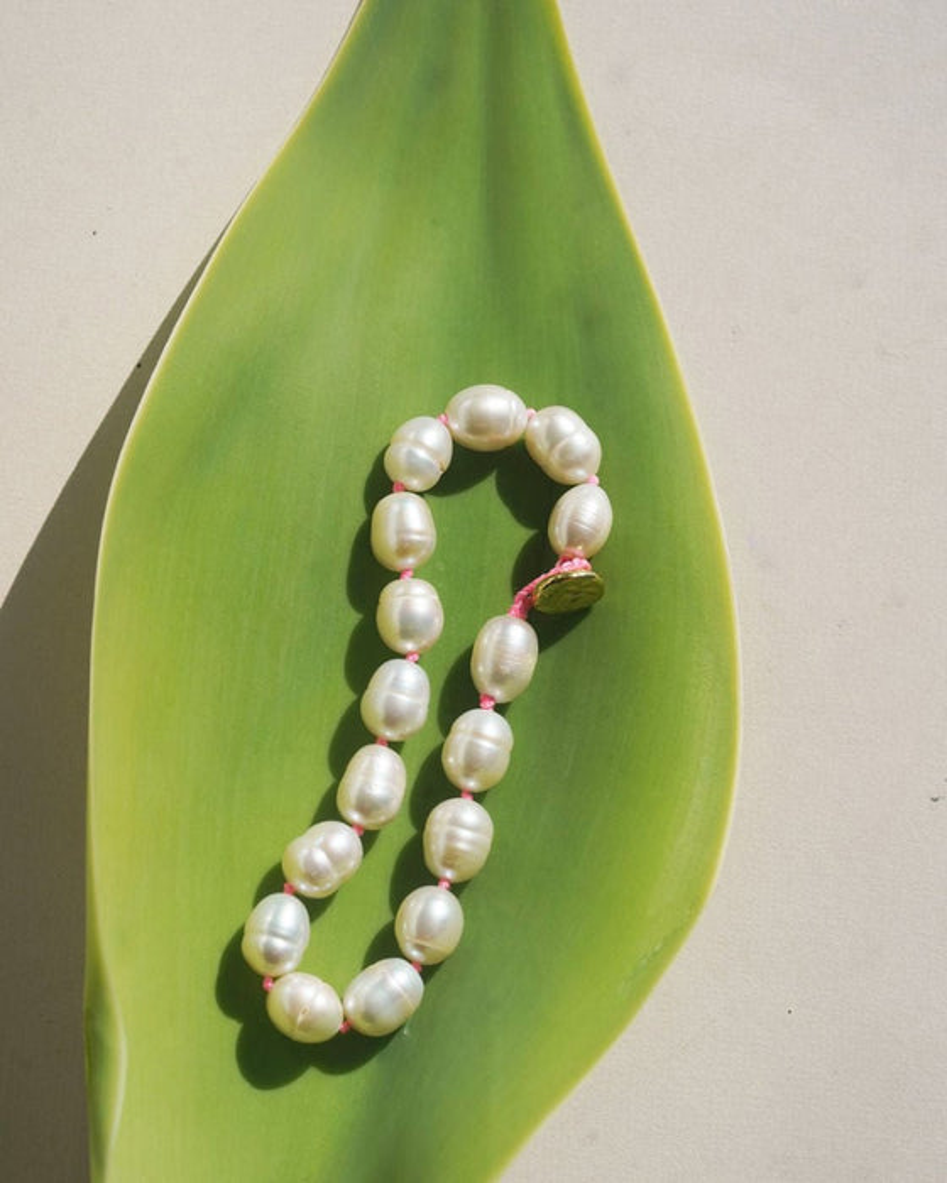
Depth of the white pearl near (403,531) from the viewer in inches? Roughly 9.6 inches.
How long is the pink knotted thread near (531,587) in inches? I make the pink knotted thread near (531,587) about 0.5 inches.
Length of the pearl bracelet in inches? Around 3.3 inches long.
From the camera, how far is the oval pearl bead near (504,658) in inches? Estimated at 9.5 inches.
